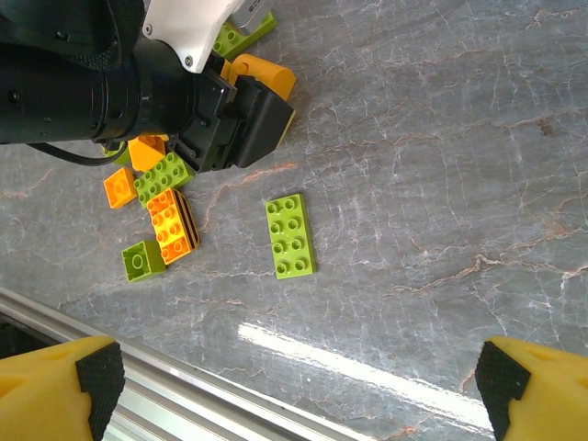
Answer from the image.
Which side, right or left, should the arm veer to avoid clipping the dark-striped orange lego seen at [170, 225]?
right
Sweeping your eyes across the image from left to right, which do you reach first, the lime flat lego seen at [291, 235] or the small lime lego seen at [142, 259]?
the small lime lego
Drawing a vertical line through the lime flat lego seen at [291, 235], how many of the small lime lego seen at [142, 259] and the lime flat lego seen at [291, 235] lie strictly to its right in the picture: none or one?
none
